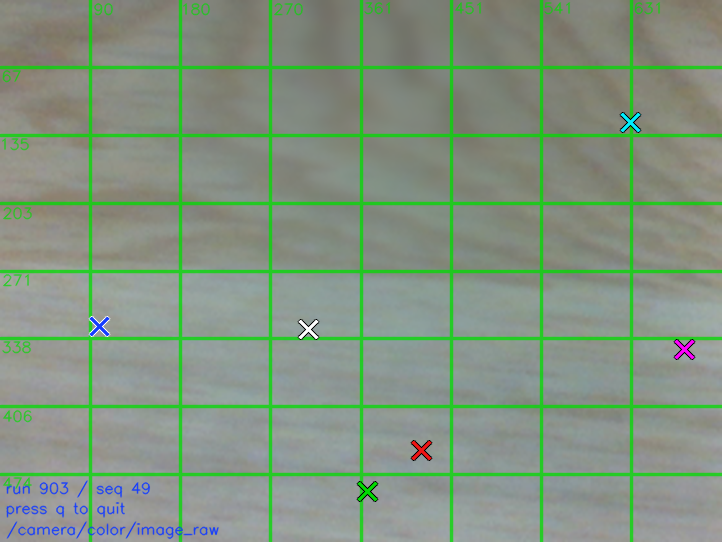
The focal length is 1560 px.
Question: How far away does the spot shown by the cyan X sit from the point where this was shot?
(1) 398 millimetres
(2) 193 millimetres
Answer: 2

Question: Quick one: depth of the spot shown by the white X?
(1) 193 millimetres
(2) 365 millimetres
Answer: 1

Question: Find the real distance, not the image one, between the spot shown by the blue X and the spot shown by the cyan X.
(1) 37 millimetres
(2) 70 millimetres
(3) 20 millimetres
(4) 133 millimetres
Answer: 2

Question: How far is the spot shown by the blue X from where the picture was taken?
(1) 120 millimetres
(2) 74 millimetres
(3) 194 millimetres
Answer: 3

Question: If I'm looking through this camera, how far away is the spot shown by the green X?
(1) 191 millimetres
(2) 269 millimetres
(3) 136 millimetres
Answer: 1

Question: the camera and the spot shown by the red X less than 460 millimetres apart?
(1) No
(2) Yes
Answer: 2

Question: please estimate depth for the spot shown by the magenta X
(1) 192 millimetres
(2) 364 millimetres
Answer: 1

